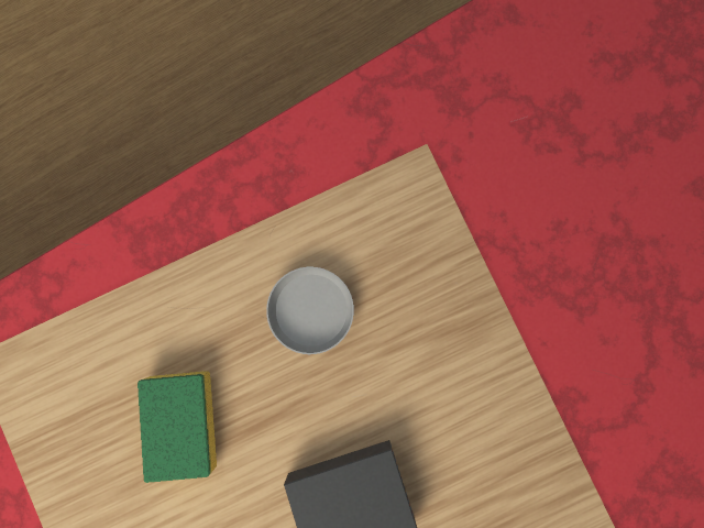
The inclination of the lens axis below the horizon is 86 deg.
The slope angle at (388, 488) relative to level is 0 deg.
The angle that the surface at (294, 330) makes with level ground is 0 deg.
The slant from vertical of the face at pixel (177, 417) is 90 deg.
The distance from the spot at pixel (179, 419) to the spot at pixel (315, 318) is 14.9 cm.
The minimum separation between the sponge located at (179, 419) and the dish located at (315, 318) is 7.2 cm.
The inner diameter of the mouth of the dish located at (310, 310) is 7.7 cm.
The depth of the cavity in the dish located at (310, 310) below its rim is 1.4 cm.
